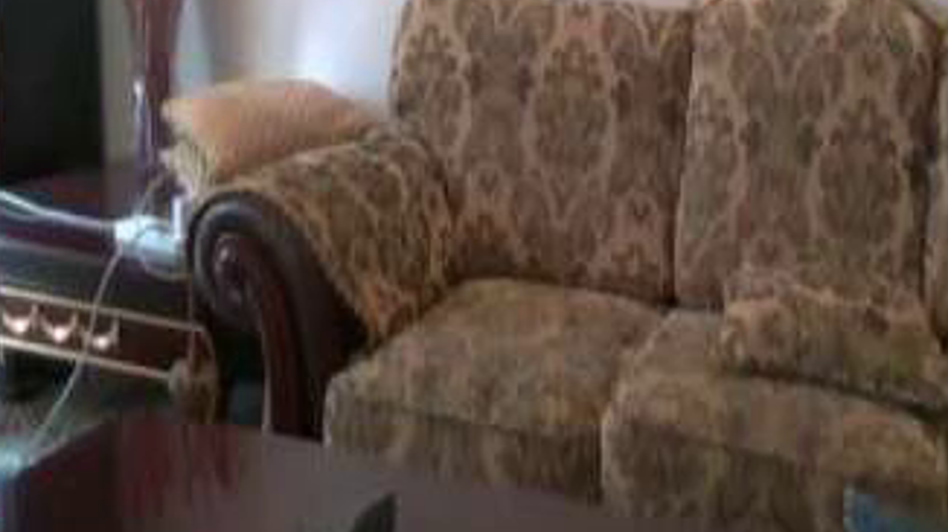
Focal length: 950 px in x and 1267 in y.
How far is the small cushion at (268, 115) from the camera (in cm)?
236.4
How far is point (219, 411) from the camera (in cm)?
196.2
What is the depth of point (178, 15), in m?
2.70
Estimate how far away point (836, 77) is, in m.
2.08
